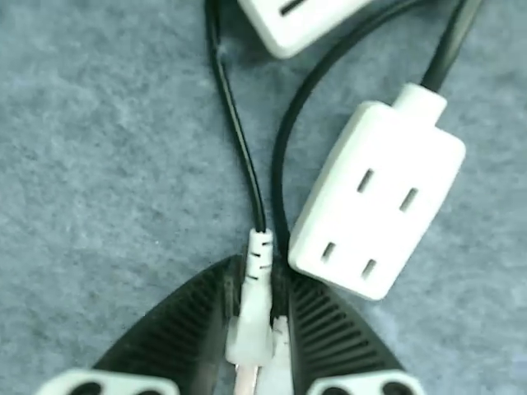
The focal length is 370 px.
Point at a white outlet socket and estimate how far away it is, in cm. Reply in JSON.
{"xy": [375, 223], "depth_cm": 9.6}
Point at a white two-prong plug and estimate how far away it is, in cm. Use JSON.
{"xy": [256, 317], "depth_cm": 11.5}
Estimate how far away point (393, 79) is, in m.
0.104
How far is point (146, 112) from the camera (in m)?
0.107
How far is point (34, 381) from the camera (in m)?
0.138
